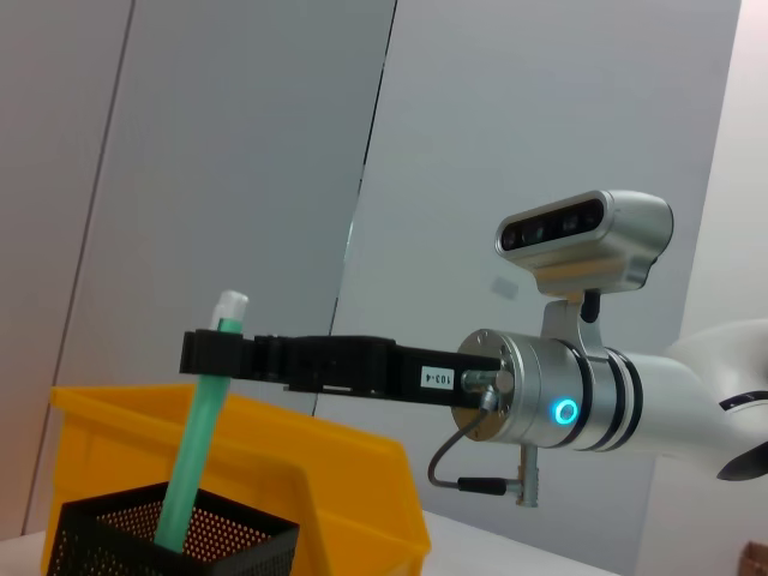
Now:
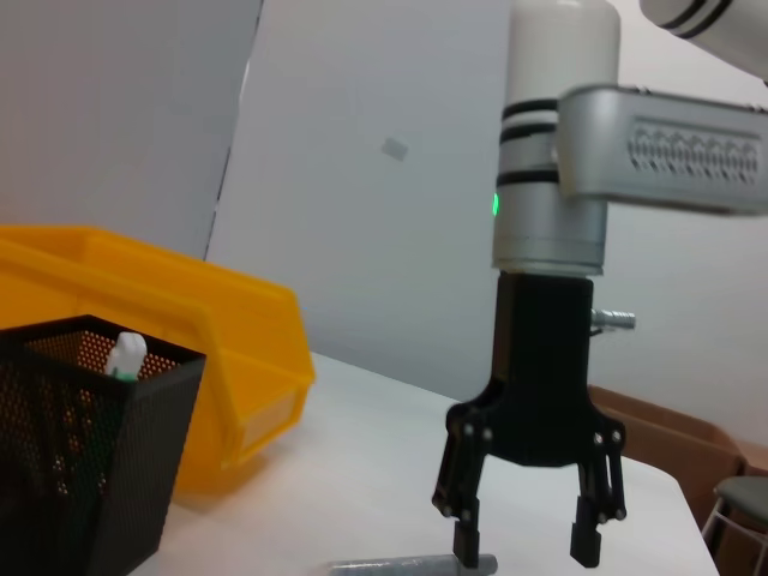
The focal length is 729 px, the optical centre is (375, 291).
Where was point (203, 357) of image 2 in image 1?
[296, 526]
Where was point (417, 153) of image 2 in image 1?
[527, 290]
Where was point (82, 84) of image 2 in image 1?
[188, 243]
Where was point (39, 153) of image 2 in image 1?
[145, 312]
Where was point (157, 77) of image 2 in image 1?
[262, 233]
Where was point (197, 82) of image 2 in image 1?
[301, 236]
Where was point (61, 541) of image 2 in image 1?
out of view
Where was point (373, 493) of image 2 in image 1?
out of view
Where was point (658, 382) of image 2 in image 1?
out of view
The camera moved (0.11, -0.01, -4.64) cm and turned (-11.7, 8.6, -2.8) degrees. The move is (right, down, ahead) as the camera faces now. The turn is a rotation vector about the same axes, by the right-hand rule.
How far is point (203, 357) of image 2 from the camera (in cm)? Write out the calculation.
In image 1: (296, 526)
Lens distortion: small
With the camera's turn undone = (296, 526) rotated by (11.7, -8.6, 2.8) degrees = (180, 367)
Shift in x = 180 - 203 = -23 px
Pixels from centre = 180 - 375 = -195 px
Depth = (focal length * move right - pixels from centre * move ahead) / shift = (729 * 0.11 - (-195) * (-4.64)) / (-23) = (80.19 - 904.8) / (-23) = -824.61 / (-23) = 35.9 cm
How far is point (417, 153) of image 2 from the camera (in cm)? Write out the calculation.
In image 1: (527, 290)
Lens distortion: small
With the camera's turn undone = (527, 290) rotated by (11.7, -8.6, 2.8) degrees = (421, 145)
Shift in y = 145 - 153 = -8 px, too small to triangulate
Depth ≈ 91.3 cm
